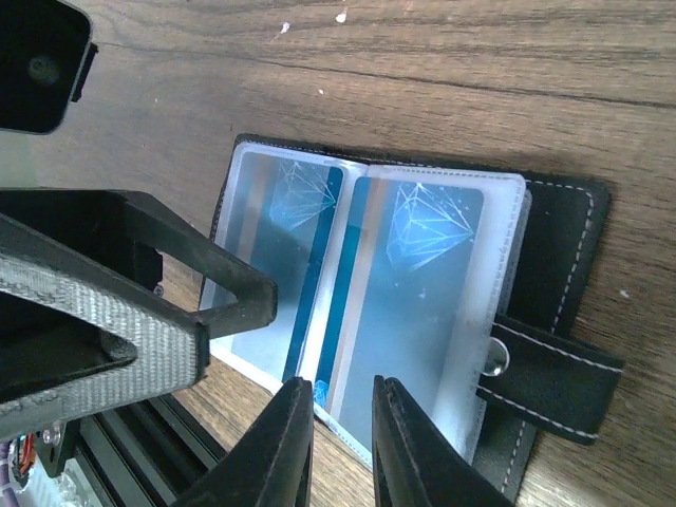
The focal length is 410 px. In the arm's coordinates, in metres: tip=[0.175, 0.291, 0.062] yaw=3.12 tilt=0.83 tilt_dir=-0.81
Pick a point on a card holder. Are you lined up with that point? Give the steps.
Card holder: pixel (568, 206)
Spot straight below the gripper: (406, 382)
Error right in the image ≈ 0.042 m
Error up in the image ≈ 0.049 m
Image right, in the arm's axes = (cos(yaw), sin(yaw)) = (cos(3.12), sin(3.12)) = (-1.000, 0.022)
Image up, in the arm's axes = (-sin(yaw), cos(yaw)) = (-0.022, -1.000)
Move = error right × image right + error up × image up = 0.042 × (-1.000, 0.022) + 0.049 × (-0.022, -1.000) = (-0.043, -0.048) m
Goal = tip + move = (0.175, 0.291) + (-0.043, -0.048) = (0.132, 0.243) m
Distance to move = √((-0.043)² + (-0.048)²) = 0.064 m
Lined up (within 0.02 m)? 0.064 ≥ 0.02, so no
